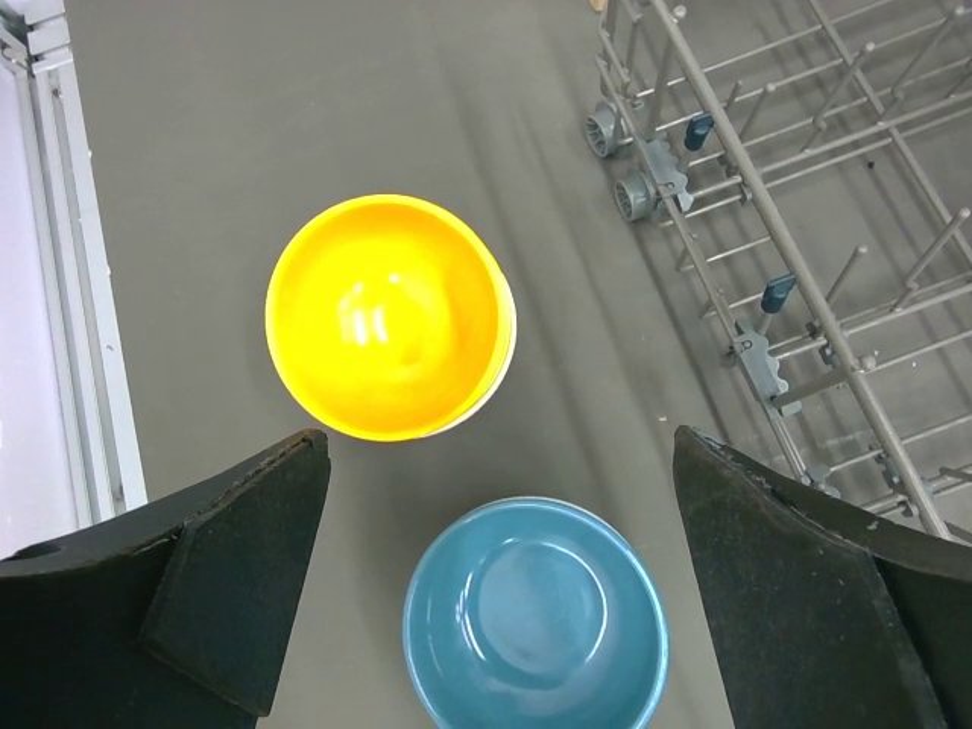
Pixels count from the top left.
**Question:** need width of the orange bowl @ (388, 318)
**Answer:** Approximately 11.5 cm.

**Question:** If you stretched a string from the orange bowl @ (388, 318) straight to the blue bowl @ (535, 615), how long would it be?
**Answer:** Approximately 16.5 cm.

**Question:** How much distance separates the camera from the blue bowl @ (535, 615)?
**Answer:** Approximately 29.4 cm.

